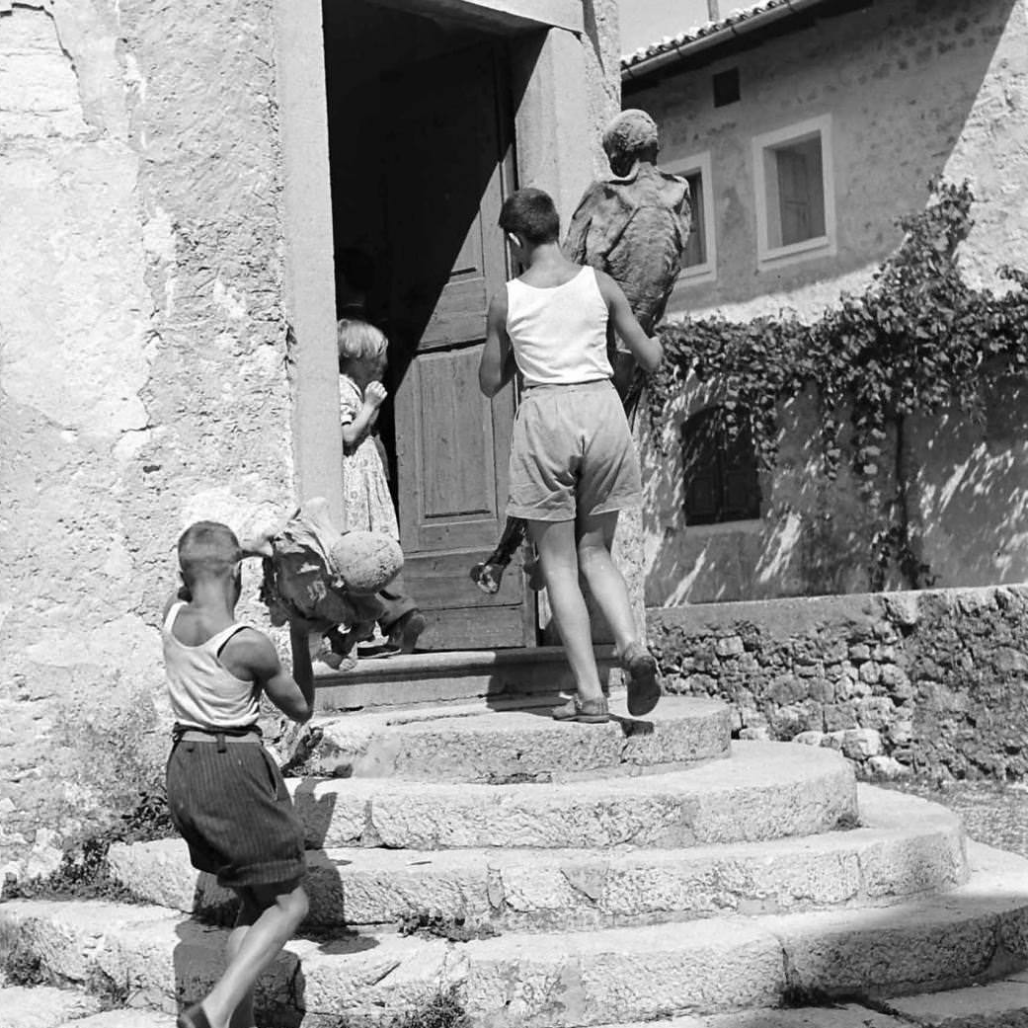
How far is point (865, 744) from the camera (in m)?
11.867
